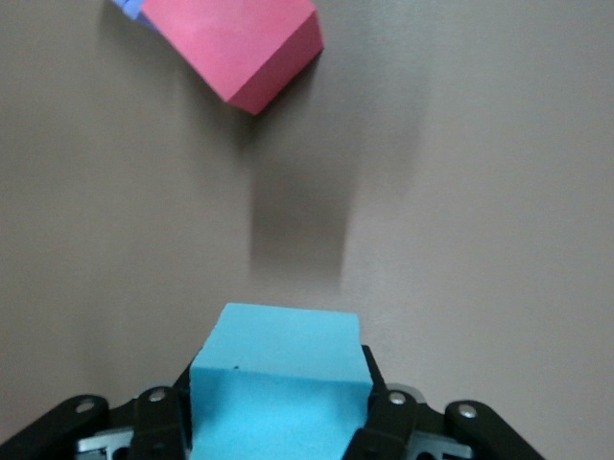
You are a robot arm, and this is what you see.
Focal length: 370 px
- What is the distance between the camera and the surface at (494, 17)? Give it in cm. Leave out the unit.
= 21.2
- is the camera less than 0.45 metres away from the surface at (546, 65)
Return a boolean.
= true
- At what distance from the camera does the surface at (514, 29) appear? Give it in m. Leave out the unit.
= 0.213
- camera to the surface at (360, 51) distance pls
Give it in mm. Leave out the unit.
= 223
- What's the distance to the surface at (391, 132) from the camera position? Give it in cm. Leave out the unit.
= 23.2
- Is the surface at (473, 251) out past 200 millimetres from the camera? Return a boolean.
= true
